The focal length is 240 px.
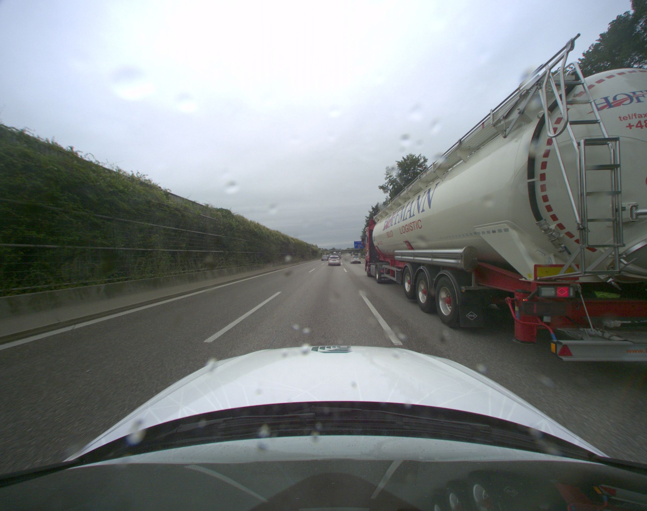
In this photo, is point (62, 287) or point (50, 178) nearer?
point (50, 178)

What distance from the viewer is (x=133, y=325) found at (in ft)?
17.9

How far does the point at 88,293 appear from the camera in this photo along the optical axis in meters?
6.55

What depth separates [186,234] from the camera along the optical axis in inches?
451

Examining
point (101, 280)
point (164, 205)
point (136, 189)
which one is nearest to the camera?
point (101, 280)

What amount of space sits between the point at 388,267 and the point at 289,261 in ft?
84.8

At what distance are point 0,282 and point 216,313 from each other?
4.59 meters

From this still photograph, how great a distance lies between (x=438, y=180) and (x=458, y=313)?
3.18m

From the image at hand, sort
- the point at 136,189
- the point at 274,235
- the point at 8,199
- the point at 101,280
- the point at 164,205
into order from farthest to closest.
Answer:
the point at 274,235 > the point at 164,205 > the point at 136,189 > the point at 101,280 > the point at 8,199

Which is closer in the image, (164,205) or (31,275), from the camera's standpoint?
(31,275)

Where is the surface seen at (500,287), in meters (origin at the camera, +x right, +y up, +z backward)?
(2.70, -0.51, -3.78)

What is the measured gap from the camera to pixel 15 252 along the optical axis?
18.4 ft

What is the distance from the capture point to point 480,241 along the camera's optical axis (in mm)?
4350

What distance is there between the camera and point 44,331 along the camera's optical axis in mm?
5215

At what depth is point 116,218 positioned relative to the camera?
8.54 m

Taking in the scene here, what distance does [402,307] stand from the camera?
6.92m

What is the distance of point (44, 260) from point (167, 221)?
15.6ft

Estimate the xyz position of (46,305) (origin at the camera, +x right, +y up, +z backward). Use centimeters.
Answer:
(-646, -116, -555)

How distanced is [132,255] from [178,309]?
369 cm

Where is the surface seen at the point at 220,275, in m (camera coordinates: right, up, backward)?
(-6.28, -1.22, -14.16)

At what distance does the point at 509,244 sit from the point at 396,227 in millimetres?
5292

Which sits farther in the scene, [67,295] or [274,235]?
[274,235]

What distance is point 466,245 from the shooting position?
188 inches
